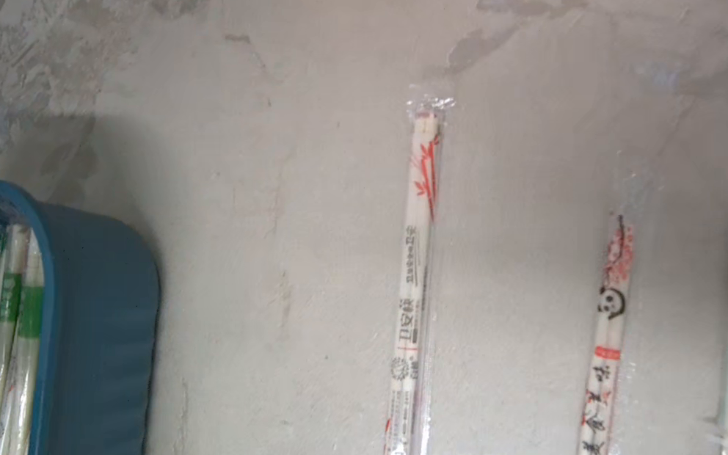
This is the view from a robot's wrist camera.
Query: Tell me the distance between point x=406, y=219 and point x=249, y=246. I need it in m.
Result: around 0.088 meters
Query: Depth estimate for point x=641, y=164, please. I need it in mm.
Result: around 184 millimeters
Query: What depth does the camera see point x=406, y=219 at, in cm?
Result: around 22.9 centimeters
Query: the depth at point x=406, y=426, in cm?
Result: around 21.7 centimeters
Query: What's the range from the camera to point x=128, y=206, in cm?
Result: around 31.3 centimeters
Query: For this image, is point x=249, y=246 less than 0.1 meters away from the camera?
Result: no
